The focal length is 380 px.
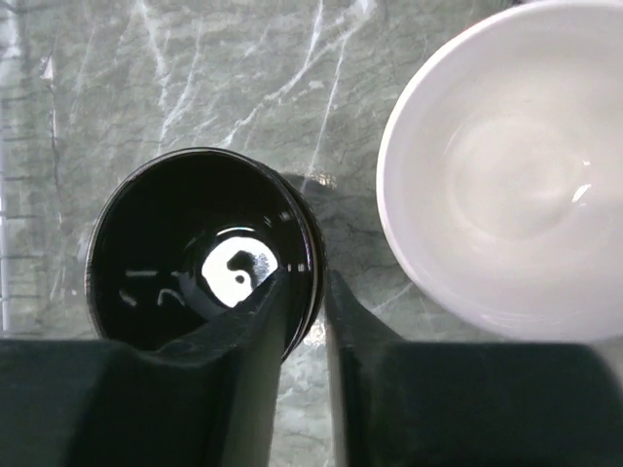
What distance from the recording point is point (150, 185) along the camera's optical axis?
0.603 ft

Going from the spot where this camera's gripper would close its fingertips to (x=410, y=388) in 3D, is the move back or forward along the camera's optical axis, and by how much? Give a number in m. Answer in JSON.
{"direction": "back", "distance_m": 0.112}

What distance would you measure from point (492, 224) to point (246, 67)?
0.576ft

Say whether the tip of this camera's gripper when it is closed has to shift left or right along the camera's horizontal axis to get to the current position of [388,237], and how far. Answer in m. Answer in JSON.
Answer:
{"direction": "right", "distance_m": 0.032}

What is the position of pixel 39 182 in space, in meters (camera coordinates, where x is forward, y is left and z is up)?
(0.285, 0.211, 0.037)

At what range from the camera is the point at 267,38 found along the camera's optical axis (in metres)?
0.241

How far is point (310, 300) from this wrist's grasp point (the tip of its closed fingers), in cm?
2.5

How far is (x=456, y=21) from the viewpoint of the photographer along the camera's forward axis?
21.5 cm

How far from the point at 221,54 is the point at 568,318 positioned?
240mm

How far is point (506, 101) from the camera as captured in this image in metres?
0.163

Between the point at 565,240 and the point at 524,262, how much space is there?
0.020 m

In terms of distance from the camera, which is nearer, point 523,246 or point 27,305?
point 523,246

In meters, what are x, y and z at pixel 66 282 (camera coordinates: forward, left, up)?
(0.284, 0.189, -0.038)

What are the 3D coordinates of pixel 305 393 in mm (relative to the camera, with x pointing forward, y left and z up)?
(246, 9, -104)

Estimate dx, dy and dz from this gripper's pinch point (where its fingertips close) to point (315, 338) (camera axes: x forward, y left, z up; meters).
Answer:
(0.093, -0.003, -0.049)

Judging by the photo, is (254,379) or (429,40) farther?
(429,40)

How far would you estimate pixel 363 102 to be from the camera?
22.9 centimetres

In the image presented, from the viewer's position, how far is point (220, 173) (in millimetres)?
184

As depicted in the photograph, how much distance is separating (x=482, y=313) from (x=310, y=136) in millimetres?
147

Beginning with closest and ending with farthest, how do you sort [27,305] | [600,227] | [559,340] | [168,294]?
[559,340] < [600,227] < [168,294] < [27,305]

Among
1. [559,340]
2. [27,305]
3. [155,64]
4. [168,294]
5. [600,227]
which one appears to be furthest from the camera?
[27,305]

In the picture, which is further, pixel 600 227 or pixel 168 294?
pixel 168 294

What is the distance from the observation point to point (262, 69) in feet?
0.794

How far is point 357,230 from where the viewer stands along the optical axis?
0.765ft

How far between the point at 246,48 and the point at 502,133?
0.540 ft

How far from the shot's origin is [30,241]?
0.289 meters

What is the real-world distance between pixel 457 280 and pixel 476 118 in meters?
0.071
